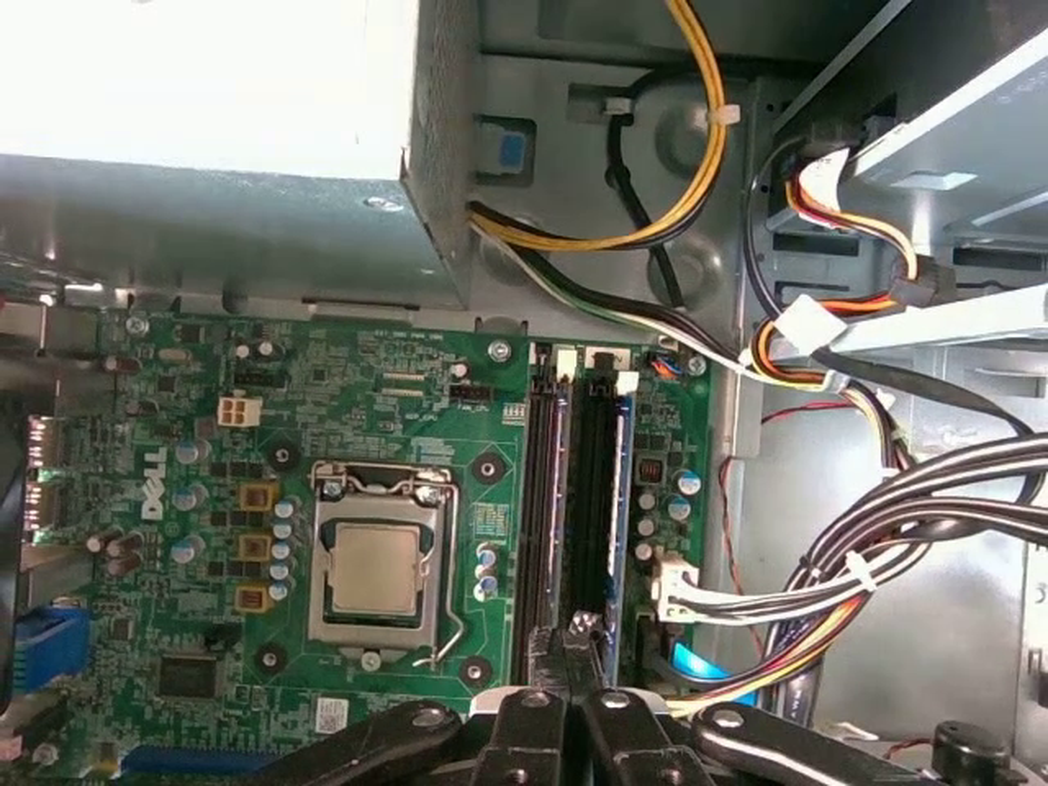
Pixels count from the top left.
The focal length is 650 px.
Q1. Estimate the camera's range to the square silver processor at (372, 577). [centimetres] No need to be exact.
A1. 23 cm.

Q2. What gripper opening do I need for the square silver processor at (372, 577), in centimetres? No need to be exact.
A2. 3 cm.

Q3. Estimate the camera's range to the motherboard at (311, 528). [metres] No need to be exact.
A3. 0.24 m.

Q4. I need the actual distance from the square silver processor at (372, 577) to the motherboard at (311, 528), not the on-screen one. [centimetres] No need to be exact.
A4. 3 cm.

